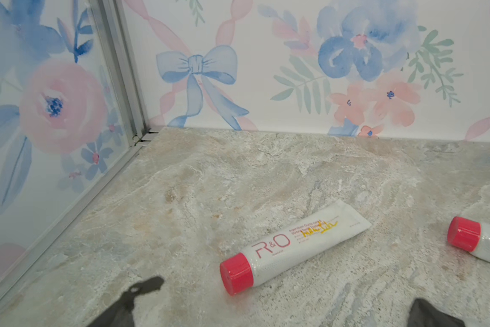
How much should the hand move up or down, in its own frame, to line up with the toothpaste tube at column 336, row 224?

down by 11.1 centimeters

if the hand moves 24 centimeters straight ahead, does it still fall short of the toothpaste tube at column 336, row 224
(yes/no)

no

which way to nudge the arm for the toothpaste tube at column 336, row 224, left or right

right

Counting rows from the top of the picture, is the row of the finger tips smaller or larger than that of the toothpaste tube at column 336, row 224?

larger

